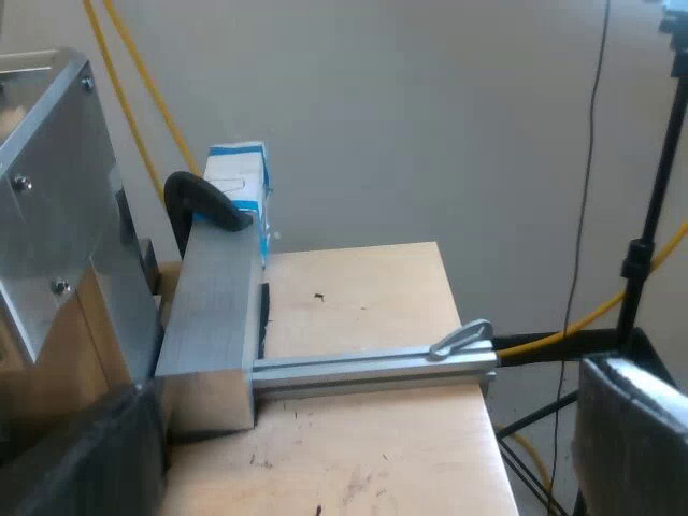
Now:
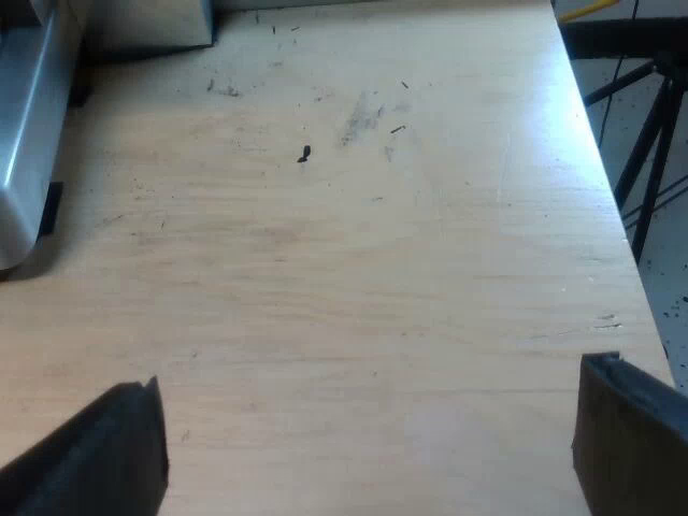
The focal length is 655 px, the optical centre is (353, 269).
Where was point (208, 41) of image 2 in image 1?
[250, 426]
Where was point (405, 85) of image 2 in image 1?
[385, 457]
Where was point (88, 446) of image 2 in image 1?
on the gripper
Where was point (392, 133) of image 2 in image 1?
[377, 496]
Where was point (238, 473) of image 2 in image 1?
out of view
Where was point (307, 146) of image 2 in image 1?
[319, 506]
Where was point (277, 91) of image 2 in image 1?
[299, 463]
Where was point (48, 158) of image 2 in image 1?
out of view
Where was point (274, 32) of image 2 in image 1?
[296, 417]
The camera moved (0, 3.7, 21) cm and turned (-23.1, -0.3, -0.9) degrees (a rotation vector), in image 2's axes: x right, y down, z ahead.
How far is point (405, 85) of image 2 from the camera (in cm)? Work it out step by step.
Same point in image 1: (385, 457)
Lens distortion: small
Without the rotation = (385, 457) rotated by (23.1, 0.3, 0.9) degrees = (387, 188)
Disparity in y = 188 − 85 = 103 px
Pixels from centre = 188 − 269 = -81 px
Depth = (focal length × move down − pixels from centre × move ahead) ÷ disparity = (655 × 3.7 − (-81) × 21) ÷ 103 = (2423.5 − (-1701)) ÷ 103 = 4124.5 ÷ 103 = 40.0 cm
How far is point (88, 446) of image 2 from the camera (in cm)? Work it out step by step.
Same point in image 1: it moves with the camera, so can't triangulate
Depth ≈ 8.0 cm
